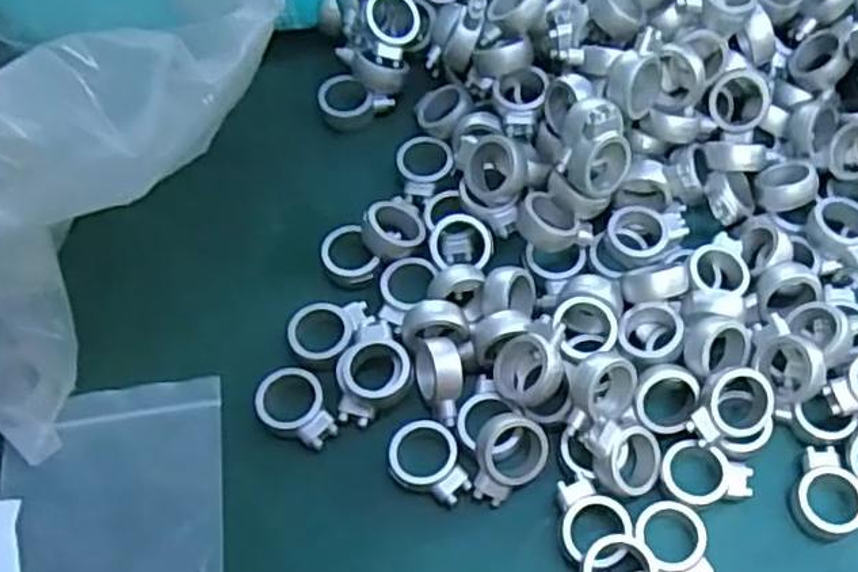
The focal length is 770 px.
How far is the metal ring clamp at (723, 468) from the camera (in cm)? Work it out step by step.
Edges: (659, 473), (752, 473)
True size ≈ 3.5 cm
Size in pixels = 752 - 659 = 93 px
Distance = focal length * true size / size in pixels = 770 * 3.5 / 93 = 29.0 cm
